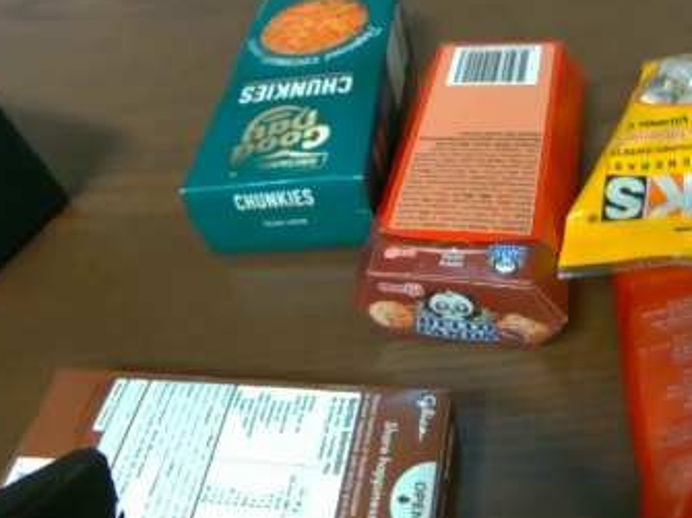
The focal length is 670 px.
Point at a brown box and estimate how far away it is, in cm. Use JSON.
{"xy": [461, 281], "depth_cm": 23.2}
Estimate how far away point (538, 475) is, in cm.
22.4
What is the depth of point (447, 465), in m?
0.218
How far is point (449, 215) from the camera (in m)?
0.247
